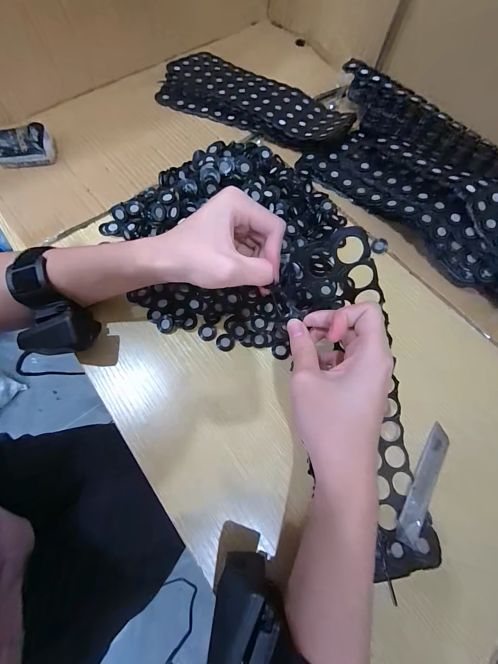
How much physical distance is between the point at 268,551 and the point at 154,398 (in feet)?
0.54

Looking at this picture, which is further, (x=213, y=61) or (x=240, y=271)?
(x=213, y=61)

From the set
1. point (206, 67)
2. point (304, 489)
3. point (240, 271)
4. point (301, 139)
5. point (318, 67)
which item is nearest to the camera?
point (240, 271)

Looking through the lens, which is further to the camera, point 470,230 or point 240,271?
point 470,230

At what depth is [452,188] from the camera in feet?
1.00

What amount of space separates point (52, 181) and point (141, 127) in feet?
0.51

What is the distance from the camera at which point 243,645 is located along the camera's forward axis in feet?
0.54

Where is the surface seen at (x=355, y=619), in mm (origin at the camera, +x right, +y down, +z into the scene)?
(67, 181, 167)

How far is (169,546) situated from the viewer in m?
0.33

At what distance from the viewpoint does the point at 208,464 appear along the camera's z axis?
240 mm

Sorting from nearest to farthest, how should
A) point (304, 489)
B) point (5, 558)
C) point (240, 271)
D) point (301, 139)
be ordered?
1. point (240, 271)
2. point (304, 489)
3. point (5, 558)
4. point (301, 139)

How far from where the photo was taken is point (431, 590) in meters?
0.21

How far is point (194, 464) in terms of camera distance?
238 millimetres

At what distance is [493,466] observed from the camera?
0.794 ft

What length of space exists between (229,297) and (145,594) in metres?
0.35

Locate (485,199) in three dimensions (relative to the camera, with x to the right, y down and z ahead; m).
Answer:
(0.265, -0.149, 0.296)

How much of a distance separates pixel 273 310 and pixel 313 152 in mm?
258

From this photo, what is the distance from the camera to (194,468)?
237 millimetres

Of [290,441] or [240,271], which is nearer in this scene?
[240,271]

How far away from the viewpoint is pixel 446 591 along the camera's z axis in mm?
211

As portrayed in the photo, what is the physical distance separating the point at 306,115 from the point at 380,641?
60.2 centimetres

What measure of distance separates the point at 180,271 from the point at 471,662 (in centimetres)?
36.3

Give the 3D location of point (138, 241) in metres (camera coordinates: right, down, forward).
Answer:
(-0.091, -0.074, 0.217)
